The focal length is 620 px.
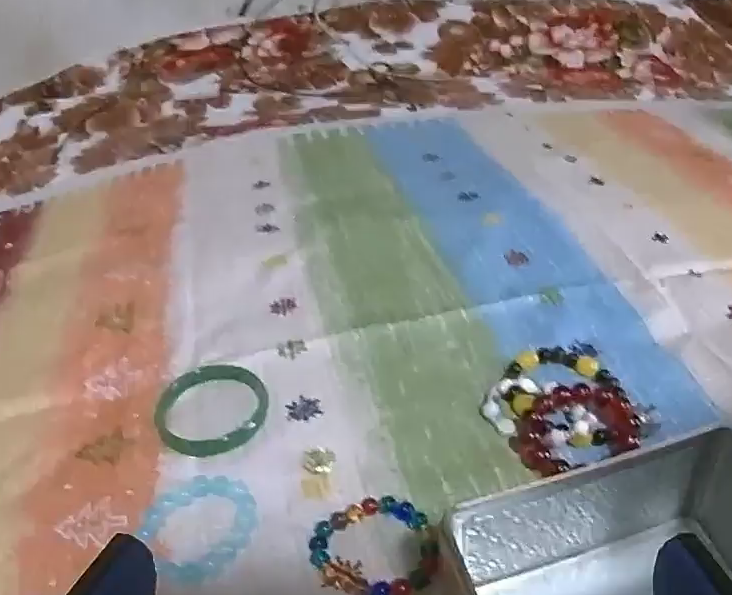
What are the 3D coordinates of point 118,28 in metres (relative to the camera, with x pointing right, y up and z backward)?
(-0.491, 0.543, -1.070)

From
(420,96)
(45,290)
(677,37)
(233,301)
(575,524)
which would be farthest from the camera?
(677,37)

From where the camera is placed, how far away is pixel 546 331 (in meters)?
0.420

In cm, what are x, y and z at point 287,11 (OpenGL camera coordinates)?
(-15.8, 56.5, -111.2)

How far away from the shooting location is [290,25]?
108.2 cm

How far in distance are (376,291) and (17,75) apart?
3.445 feet

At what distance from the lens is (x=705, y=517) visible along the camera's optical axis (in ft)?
0.861

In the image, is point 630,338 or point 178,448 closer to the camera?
point 178,448

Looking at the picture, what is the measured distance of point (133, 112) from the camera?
2.966 feet

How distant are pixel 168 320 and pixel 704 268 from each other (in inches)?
17.66

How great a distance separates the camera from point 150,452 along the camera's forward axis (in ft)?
1.155

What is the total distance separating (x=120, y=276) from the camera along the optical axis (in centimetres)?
52.9

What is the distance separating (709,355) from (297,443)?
0.942 ft

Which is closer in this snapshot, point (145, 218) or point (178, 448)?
point (178, 448)

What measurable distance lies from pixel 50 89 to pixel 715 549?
119.4cm

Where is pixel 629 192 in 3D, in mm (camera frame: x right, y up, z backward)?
(269, 114, -590)

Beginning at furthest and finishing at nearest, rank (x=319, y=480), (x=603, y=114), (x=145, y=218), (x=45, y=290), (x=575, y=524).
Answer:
(x=603, y=114)
(x=145, y=218)
(x=45, y=290)
(x=319, y=480)
(x=575, y=524)

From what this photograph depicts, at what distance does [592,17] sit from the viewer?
1.019 metres

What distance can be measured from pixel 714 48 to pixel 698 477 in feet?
3.669

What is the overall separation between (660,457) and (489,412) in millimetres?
132

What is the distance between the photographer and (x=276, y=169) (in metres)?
0.691

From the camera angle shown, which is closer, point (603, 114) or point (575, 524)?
point (575, 524)

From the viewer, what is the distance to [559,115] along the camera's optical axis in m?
0.795
